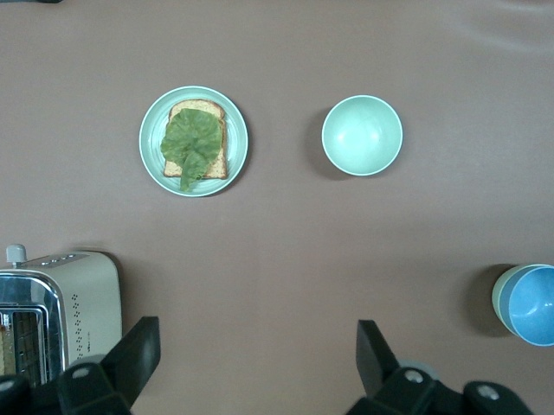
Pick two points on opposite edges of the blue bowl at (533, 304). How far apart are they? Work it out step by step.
True size ≈ 12.1 cm
Opposite edges: (522, 265), (522, 339)
Size in pixels = 339 - 265 = 74 px
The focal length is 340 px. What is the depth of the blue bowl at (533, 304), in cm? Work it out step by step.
Depth = focal length * true size / size in pixels = 340 * 12.1 / 74 = 55.6 cm
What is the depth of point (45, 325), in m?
0.476
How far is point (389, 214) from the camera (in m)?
0.622
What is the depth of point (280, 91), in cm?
61.8
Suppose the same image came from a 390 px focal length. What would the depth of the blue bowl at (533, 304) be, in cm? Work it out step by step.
Depth = focal length * true size / size in pixels = 390 * 12.1 / 74 = 63.8 cm
